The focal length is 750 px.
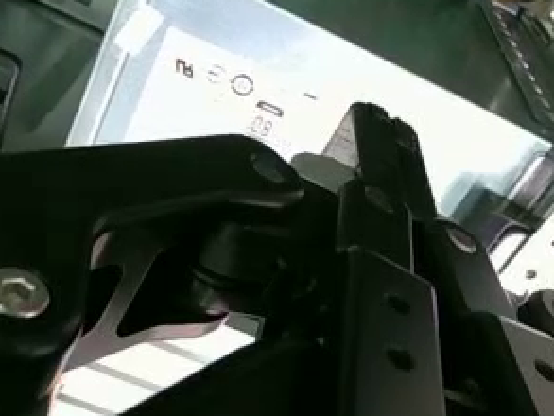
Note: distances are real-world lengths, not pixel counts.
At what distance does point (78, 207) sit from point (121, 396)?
1.456 ft

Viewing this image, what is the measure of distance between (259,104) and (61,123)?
98 mm

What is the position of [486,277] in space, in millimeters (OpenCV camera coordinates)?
(34, 11, 119)

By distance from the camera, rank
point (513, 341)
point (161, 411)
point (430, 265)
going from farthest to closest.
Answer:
1. point (430, 265)
2. point (513, 341)
3. point (161, 411)

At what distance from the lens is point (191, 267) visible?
0.360ft

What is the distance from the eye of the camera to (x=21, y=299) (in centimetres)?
7.5

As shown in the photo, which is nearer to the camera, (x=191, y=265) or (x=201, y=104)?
(x=191, y=265)

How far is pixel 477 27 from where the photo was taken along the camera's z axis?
294mm

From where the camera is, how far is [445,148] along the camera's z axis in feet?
0.733

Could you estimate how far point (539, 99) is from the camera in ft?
0.817

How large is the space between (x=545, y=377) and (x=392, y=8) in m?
0.188

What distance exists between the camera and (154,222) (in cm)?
9.8

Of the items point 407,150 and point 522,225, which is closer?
point 407,150

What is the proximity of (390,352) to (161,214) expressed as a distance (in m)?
0.035

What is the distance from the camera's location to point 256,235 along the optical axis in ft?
0.358

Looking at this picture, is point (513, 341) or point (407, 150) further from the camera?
point (407, 150)

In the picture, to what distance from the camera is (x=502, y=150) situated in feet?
0.729

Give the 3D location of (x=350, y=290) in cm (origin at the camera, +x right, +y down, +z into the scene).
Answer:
(0.9, 1.0, 9.2)

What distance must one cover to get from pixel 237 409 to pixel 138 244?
1.15 inches

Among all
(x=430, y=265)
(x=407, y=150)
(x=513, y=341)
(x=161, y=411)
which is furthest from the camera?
(x=407, y=150)

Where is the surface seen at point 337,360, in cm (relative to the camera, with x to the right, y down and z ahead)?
(0.7, 1.7, 8.2)

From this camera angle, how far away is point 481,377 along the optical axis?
9.5cm

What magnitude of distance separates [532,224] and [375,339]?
0.508 feet
